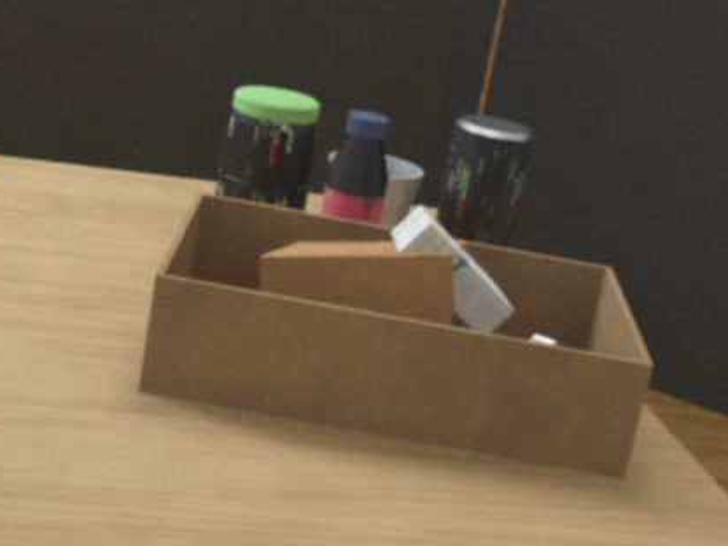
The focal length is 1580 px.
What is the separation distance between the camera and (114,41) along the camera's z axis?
1598mm

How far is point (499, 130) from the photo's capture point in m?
1.294

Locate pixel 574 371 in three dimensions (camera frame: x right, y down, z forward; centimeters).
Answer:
(12.6, 5.9, 94.6)

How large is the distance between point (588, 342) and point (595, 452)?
0.194 meters

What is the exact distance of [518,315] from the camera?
1.143 meters

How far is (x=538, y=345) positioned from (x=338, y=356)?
119mm

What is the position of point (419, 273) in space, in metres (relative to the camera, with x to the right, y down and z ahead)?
(0.034, 0.001, 0.973)

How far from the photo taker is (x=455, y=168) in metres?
1.307

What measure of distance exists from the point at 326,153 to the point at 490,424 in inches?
30.20

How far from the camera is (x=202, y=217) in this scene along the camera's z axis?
1.127m

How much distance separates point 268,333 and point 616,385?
21.0cm

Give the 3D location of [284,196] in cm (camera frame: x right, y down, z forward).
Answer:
(-6.5, -6.3, 129.9)

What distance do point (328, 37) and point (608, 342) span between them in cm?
67.1

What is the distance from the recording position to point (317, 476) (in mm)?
888

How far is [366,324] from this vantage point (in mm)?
941

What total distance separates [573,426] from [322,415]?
151 mm

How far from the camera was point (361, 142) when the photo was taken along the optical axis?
1158mm

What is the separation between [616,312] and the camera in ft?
3.482
